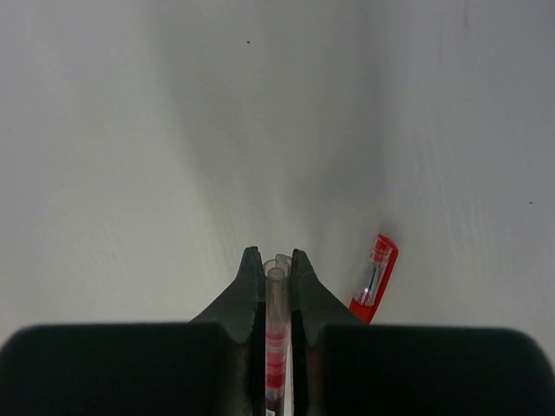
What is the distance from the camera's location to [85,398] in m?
0.030

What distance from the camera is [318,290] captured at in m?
0.097

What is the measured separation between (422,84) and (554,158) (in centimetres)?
6.6

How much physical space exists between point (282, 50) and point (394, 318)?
0.141m

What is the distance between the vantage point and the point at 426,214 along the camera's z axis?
0.554ft

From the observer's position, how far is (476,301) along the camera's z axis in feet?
0.584

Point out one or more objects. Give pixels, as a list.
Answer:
- clear-barrelled red pen [276, 328]

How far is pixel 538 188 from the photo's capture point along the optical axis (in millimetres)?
159

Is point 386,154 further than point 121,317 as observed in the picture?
No

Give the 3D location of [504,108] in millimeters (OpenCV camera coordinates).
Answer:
(96, -42, 151)

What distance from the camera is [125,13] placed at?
161 mm

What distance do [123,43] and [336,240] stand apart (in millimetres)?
134

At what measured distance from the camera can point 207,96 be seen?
0.546 ft

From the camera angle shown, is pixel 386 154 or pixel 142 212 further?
pixel 142 212

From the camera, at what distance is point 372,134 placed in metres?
0.162

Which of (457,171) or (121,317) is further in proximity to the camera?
(121,317)

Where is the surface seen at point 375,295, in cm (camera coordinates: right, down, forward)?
(4.9, 4.3, 17.9)

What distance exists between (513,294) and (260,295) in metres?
0.146
